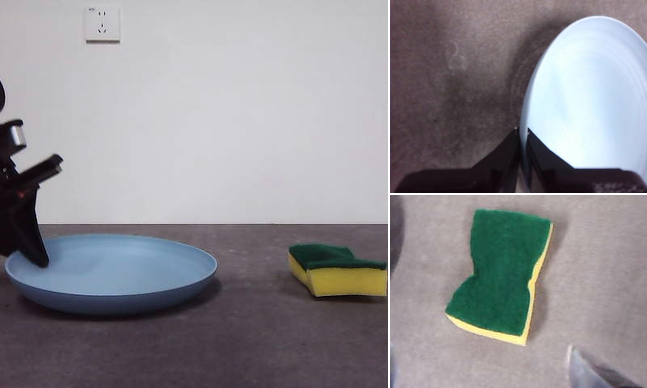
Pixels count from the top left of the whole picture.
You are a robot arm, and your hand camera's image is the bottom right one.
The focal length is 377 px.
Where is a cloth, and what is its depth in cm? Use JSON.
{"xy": [502, 275], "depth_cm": 29.9}
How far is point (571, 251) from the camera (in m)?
0.323
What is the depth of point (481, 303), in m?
0.297
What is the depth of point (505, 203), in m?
0.356
